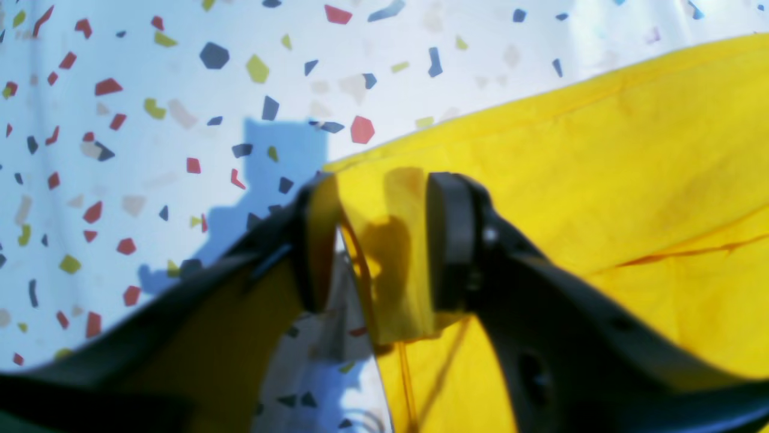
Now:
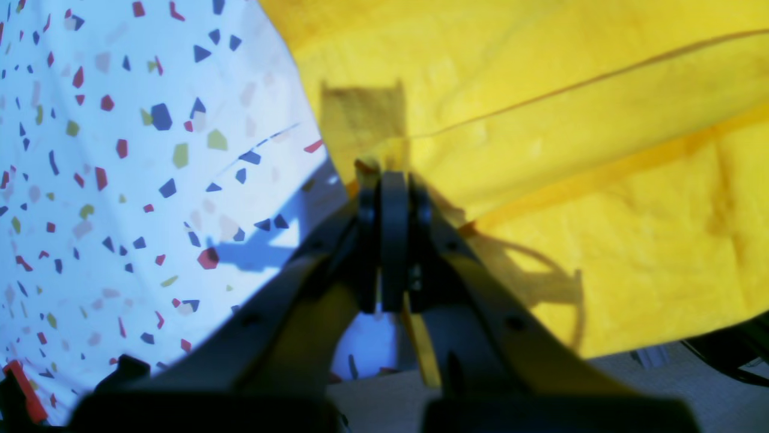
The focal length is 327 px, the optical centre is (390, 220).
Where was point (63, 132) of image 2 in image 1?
[55, 266]
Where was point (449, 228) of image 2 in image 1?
on the gripper
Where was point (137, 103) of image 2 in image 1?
[165, 255]
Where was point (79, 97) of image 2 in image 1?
[89, 235]
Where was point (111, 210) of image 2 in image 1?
hidden
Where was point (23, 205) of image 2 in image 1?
out of view
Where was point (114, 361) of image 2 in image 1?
out of view
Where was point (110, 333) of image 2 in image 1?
out of view
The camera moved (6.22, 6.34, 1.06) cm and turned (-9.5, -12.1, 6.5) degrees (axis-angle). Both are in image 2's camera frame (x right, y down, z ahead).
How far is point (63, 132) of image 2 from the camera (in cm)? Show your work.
Match in image 1: (55, 266)
Lens distortion: small
Without the rotation = (55, 266) rotated by (9.5, 12.1, -6.5) degrees = (179, 236)
Parallax in x = 179 - 63 = 116 px
Pixels from centre = 179 - 390 = -211 px
Depth = (focal length * move right - pixels from centre * move ahead) / parallax = (327 * 6.22 - (-211) * 1.06) / 116 = (2033.94 - (-223.66)) / 116 = 2257.6 / 116 = 19.5 cm
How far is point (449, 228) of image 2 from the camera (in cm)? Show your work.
Match in image 1: it moves with the camera, so can't triangulate
Depth by eye ~ 9.7 cm
